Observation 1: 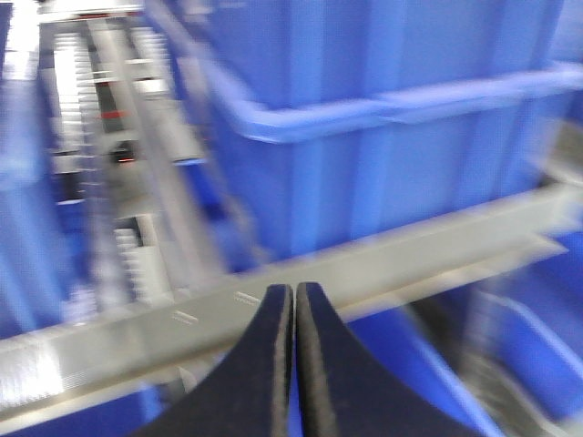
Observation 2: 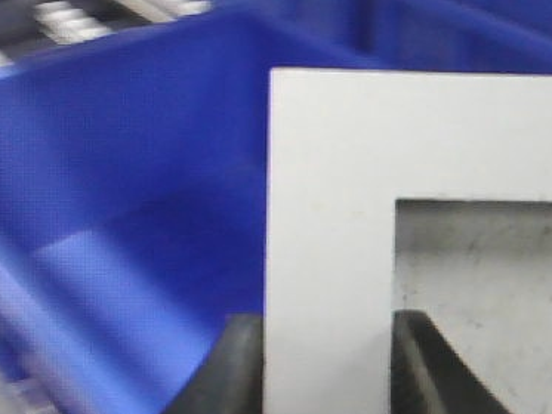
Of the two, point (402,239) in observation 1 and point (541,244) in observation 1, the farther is point (541,244) in observation 1.
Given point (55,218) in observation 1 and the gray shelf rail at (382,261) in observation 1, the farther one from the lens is the gray shelf rail at (382,261) in observation 1.
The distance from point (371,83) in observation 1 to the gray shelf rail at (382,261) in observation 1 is two hundred millimetres.
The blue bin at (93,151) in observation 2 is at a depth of six hundred forty-four millimetres.
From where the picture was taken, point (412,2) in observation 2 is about six hundred ninety-two millimetres away.
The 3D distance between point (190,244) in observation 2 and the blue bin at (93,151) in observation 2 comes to one hundred twenty-five millimetres.
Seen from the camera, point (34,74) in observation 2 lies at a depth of five hundred seventy-seven millimetres.
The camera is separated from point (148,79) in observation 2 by six hundred forty-eight millimetres.
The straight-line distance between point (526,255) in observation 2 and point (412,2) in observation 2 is six hundred fifteen millimetres.
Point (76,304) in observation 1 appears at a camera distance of four hundred nineteen millimetres.
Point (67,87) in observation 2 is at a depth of six hundred one millimetres.
